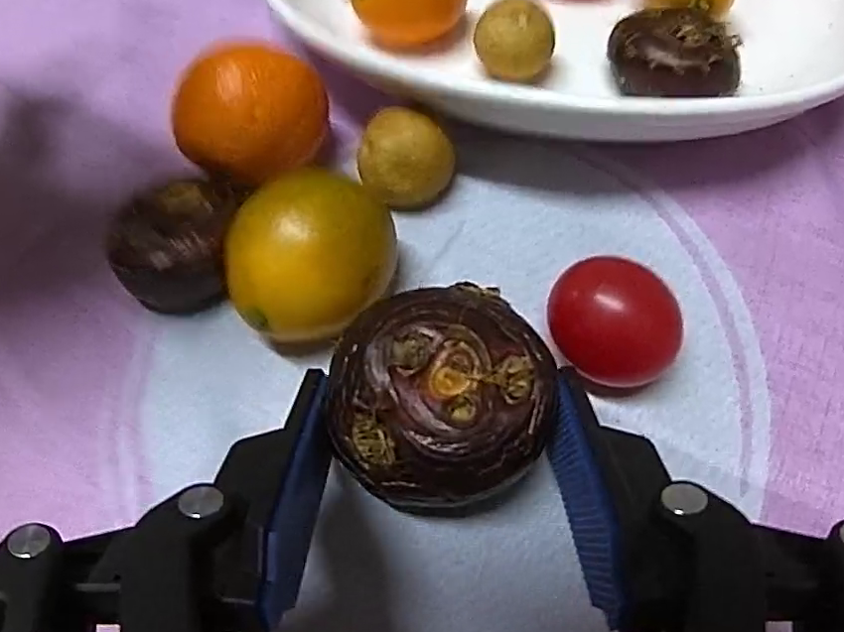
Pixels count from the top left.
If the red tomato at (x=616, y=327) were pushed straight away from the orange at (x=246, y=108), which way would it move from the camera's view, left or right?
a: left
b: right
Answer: b
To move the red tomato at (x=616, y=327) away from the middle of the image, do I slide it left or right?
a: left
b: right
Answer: b
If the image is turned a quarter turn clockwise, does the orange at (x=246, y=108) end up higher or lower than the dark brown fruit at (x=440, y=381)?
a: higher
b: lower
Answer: a
